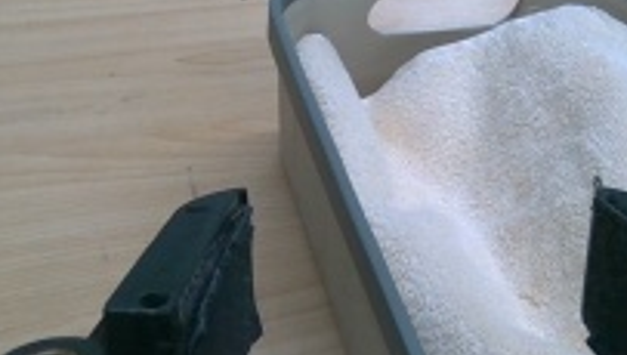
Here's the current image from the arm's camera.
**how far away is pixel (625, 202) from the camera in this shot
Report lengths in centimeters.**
9.1 centimetres.

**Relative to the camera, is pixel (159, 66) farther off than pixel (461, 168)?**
Yep.

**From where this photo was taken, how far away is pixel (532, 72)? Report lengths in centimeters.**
26.9 centimetres.

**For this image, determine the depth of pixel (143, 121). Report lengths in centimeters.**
34.6 centimetres.

